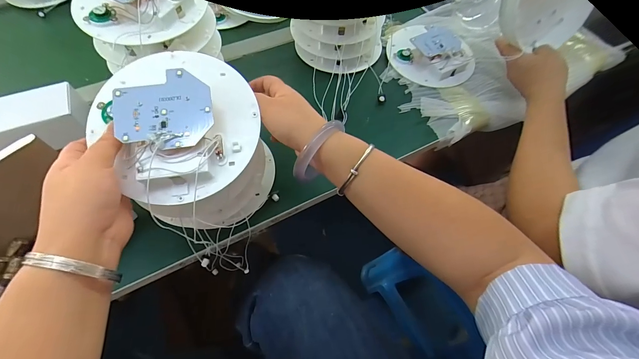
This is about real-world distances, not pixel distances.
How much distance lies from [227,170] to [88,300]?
13.5cm

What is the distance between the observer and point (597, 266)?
9.45 inches

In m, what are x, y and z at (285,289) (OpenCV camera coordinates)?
(-0.046, 0.149, 0.388)

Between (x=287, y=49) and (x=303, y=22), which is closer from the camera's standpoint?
(x=303, y=22)

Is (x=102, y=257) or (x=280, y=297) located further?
(x=280, y=297)

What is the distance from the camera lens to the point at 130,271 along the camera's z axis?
41.5cm

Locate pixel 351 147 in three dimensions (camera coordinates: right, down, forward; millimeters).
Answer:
(29, -29, 261)

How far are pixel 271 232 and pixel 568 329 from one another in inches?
39.87

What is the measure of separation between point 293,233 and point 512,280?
958 millimetres

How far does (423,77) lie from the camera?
0.468 m

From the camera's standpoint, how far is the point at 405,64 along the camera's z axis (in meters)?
0.477

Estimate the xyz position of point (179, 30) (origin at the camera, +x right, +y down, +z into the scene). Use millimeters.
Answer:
(-167, -177, 342)

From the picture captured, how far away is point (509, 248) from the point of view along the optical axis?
0.753 feet

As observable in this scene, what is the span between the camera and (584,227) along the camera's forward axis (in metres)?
0.264

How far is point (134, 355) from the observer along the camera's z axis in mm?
849

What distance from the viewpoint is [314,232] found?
1.118 m

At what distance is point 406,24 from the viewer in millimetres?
528

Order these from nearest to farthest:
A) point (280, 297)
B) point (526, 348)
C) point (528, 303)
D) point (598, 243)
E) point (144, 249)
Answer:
1. point (526, 348)
2. point (528, 303)
3. point (598, 243)
4. point (280, 297)
5. point (144, 249)

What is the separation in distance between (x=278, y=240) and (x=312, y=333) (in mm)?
781

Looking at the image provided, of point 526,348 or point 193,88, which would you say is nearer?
point 526,348

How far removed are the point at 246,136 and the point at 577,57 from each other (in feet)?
1.950

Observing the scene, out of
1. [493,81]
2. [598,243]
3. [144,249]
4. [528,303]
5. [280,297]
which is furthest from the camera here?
[493,81]

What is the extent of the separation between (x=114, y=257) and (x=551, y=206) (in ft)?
1.334
